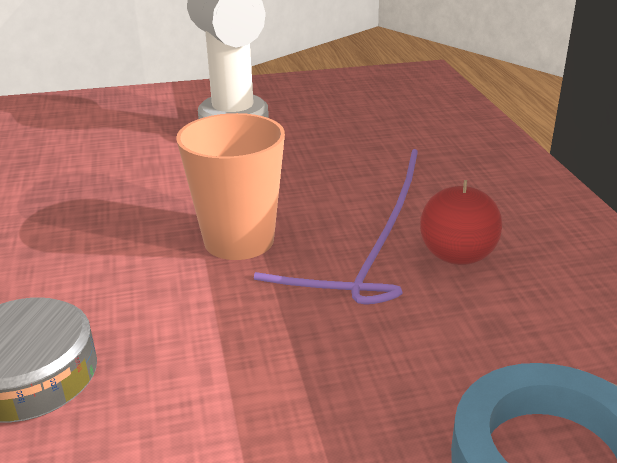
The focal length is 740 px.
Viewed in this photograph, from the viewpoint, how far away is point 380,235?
0.613 meters

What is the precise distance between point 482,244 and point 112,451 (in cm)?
29.5

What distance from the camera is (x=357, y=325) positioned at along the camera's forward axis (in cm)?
52.3

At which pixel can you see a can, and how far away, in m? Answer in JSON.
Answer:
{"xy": [20, 359], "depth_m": 0.448}

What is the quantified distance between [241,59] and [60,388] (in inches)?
15.62

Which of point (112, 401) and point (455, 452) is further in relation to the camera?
point (112, 401)

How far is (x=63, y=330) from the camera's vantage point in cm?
47.0

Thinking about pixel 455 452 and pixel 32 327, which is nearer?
pixel 455 452

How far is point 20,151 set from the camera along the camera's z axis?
76.9 cm

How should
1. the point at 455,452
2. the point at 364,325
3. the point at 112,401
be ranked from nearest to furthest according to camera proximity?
the point at 455,452
the point at 112,401
the point at 364,325

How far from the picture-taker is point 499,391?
43.1cm

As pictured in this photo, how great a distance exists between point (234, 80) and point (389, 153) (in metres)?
0.172

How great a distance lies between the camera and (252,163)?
1.778 feet

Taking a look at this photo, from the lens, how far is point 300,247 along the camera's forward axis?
609 millimetres

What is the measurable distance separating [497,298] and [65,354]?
11.87 inches

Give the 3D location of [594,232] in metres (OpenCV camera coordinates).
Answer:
(0.244, 0.001, 0.621)

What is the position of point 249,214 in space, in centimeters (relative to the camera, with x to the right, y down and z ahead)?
(-4.5, -1.3, 56.9)

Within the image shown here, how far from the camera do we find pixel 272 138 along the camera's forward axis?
1.942ft

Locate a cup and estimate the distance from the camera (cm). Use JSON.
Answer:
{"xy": [234, 182], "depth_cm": 54.8}
